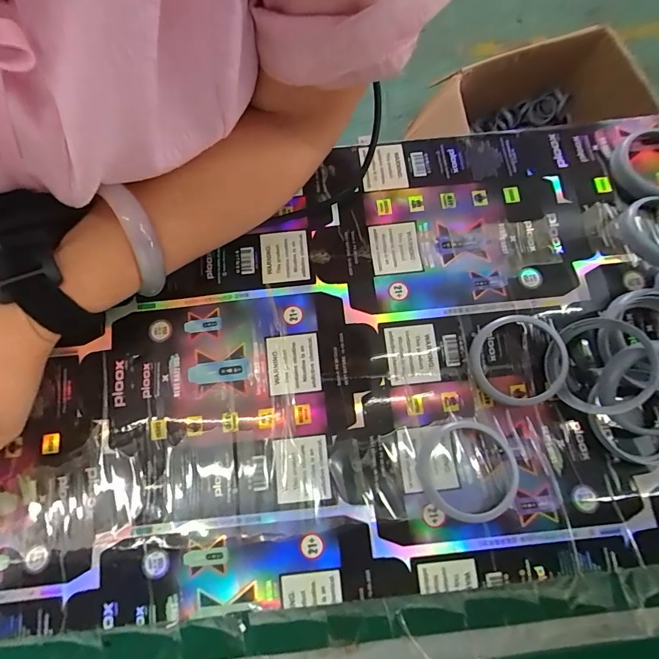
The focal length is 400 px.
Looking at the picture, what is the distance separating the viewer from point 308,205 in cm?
30.1

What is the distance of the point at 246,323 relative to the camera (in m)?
0.278

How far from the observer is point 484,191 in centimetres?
29.9

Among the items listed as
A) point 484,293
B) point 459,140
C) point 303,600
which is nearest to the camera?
point 303,600

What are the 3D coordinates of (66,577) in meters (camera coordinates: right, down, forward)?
(-0.158, 0.149, 0.240)

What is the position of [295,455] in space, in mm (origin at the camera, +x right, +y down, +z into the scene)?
(-22, 81, 258)

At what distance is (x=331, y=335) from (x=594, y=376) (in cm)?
17.7

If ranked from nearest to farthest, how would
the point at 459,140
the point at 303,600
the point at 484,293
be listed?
1. the point at 303,600
2. the point at 484,293
3. the point at 459,140

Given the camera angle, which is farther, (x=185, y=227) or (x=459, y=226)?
(x=459, y=226)

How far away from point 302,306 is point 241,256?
61mm

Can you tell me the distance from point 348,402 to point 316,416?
0.023 metres

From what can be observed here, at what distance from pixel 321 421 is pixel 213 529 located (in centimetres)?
9.2

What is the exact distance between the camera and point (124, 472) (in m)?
0.259

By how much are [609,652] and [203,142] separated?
43.0 centimetres

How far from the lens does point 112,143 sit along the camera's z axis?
0.180m

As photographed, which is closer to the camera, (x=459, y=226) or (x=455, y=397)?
(x=455, y=397)

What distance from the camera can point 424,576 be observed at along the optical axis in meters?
0.236

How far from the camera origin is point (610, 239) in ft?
0.954

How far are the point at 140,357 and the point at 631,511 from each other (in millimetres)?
333

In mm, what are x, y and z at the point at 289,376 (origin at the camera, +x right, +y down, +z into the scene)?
(-27, 31, 269)

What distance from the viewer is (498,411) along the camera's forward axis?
0.263 meters

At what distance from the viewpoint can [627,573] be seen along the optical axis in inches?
9.27

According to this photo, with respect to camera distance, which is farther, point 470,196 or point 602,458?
point 470,196
